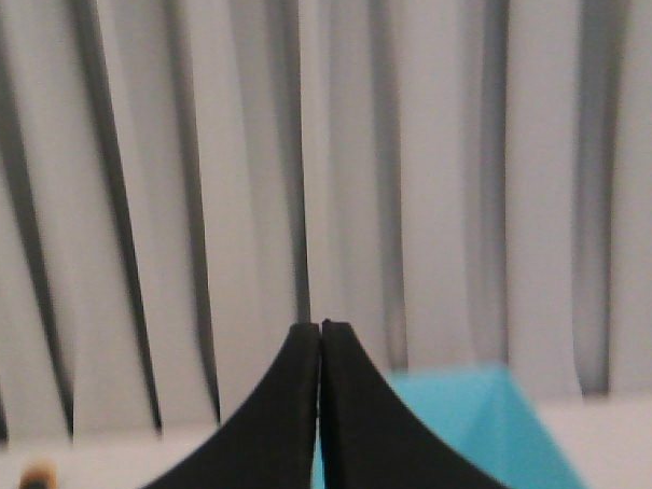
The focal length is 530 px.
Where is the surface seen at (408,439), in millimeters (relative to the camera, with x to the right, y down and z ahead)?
(11, 26, 71)

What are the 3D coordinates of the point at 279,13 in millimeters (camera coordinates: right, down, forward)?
(-54, -268, 613)

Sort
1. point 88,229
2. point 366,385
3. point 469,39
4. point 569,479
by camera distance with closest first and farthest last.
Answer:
point 366,385, point 569,479, point 469,39, point 88,229

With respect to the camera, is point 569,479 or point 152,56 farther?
point 152,56

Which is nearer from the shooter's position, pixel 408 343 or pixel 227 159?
pixel 227 159

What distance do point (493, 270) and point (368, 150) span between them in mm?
220

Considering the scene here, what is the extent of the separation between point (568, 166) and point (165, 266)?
0.488 metres

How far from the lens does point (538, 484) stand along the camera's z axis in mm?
445

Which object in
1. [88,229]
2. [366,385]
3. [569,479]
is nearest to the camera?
[366,385]

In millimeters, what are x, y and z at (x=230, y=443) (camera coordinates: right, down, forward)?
(-12, 26, 70)

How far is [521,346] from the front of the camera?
672 mm

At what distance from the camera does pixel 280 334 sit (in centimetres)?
68.1

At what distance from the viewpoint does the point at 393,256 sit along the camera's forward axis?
26.87 inches

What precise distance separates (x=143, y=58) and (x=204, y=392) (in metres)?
0.424

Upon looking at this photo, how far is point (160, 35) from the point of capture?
61.5cm

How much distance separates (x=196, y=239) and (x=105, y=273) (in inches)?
4.72

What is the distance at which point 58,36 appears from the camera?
604 mm

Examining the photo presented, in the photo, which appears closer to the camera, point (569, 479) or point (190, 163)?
point (569, 479)

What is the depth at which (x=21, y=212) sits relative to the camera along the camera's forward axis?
67.5 centimetres

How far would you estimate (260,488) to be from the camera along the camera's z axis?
0.194 ft

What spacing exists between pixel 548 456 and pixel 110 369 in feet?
1.754

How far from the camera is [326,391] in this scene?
0.094 meters

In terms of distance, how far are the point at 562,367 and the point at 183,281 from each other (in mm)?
485
